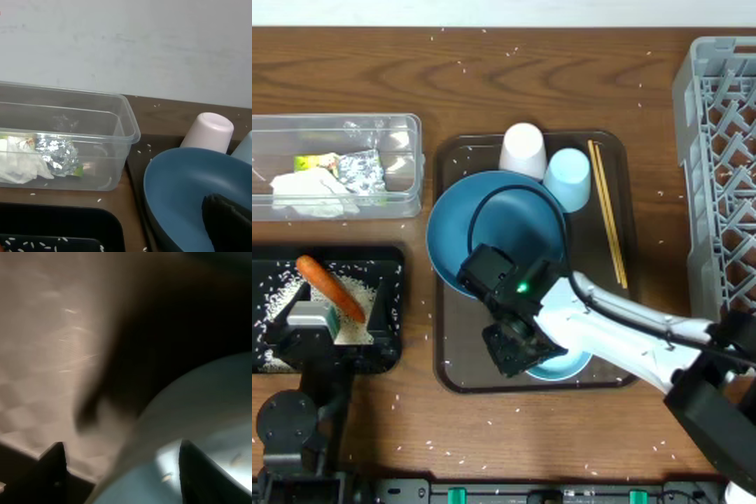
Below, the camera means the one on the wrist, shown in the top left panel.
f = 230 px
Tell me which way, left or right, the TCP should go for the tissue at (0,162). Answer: Aligning the TCP with the tissue at (0,162) requires a shift to the left.
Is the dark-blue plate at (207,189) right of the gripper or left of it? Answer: Aligning the TCP with the dark-blue plate at (207,189) requires a shift to the right.
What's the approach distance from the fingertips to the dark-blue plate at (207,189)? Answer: In the pointing direction, the distance still to close between the jaws and the dark-blue plate at (207,189) is 19.0 cm.
